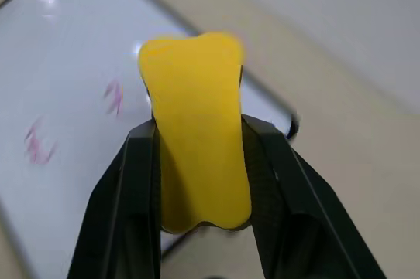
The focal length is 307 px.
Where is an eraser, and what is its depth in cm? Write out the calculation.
Pixel: (194, 125)
Edge pixels: (189, 38), (202, 225)
Size in the image = sqrt((202 - 189)**2 + (225 - 38)**2) = 187 px
Real size ~ 5.8 cm
Depth = focal length * real size / size in the image = 307 * 5.8 / 187 = 9.5 cm
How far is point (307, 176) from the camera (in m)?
0.07
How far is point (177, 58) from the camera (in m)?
0.10
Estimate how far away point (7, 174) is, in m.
0.23
